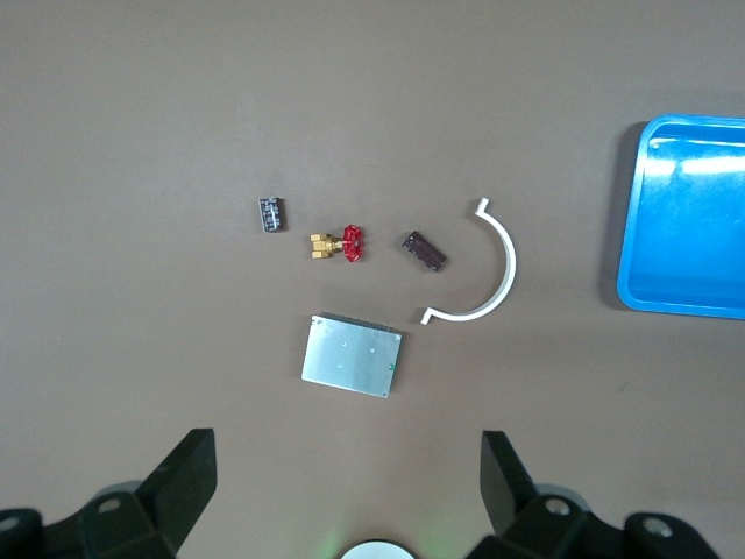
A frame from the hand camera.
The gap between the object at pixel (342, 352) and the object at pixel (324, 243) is 8.0cm.
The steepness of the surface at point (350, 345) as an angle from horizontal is 1°.
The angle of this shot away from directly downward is 8°.
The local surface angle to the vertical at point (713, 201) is 90°.
